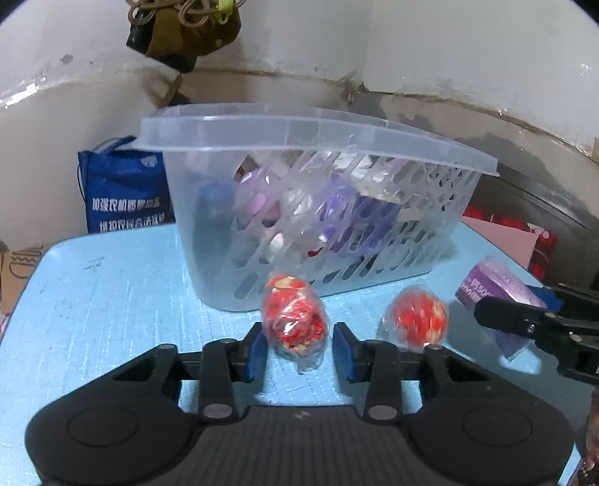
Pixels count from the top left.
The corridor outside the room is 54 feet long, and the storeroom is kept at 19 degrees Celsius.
> what depth is the basket at (430, 243) at
Round it. Write numbers in words.
Twenty-four centimetres.
> I'm trying to figure out if the spot at (112, 299) or the surface at (135, 232) is closer to the camera. Which?
The spot at (112, 299).
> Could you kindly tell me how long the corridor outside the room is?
The corridor outside the room is 54 feet long.
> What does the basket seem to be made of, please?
Translucent plastic.
> How far back from the lens is the wrapped red ball at (294, 322)? Round it. Write numbers in words.
Fourteen centimetres.
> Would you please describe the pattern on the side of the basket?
The side of the basket has rows of slanted cut-out openings.
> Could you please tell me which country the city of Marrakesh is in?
Marrakesh is in Morocco.
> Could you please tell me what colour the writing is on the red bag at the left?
The bag is blue, with white writing.
